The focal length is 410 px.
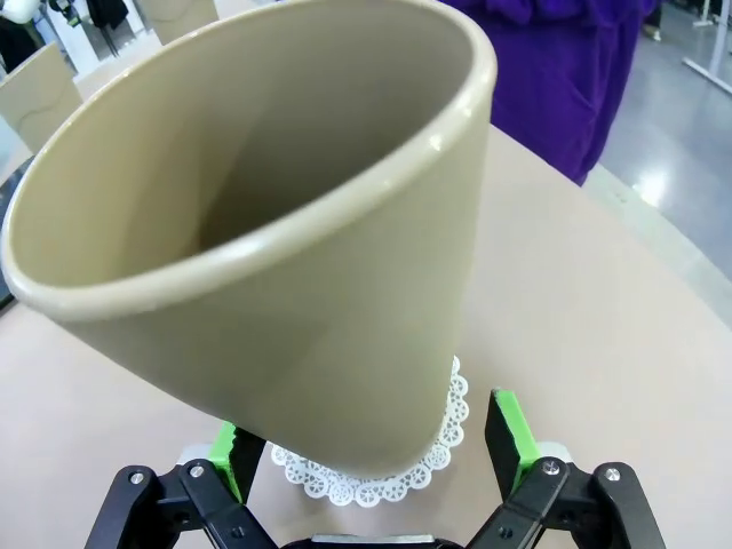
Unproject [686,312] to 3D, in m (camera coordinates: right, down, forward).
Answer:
(0.172, 0.014, 0.175)

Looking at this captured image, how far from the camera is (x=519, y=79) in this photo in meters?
0.435

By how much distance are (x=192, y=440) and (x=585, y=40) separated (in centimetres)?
54.1

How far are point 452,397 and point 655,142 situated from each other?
6.498 feet

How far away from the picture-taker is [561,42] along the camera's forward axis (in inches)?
15.12

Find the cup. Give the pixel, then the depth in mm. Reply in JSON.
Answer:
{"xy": [299, 229], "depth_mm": 45}

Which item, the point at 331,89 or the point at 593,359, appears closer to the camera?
the point at 331,89

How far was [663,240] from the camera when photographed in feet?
3.936

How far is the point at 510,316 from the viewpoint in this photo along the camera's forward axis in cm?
19.6

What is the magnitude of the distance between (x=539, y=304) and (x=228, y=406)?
170 millimetres

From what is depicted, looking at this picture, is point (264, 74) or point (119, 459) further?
point (119, 459)

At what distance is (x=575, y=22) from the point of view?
35.0 cm

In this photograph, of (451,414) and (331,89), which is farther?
(451,414)

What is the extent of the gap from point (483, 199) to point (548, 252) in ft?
0.178

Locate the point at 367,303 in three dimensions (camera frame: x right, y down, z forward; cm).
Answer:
(0.0, 0.2, 5.5)

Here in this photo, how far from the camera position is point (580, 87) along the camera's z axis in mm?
435

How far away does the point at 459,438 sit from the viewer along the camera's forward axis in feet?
0.546

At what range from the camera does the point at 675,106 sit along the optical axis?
5.352ft
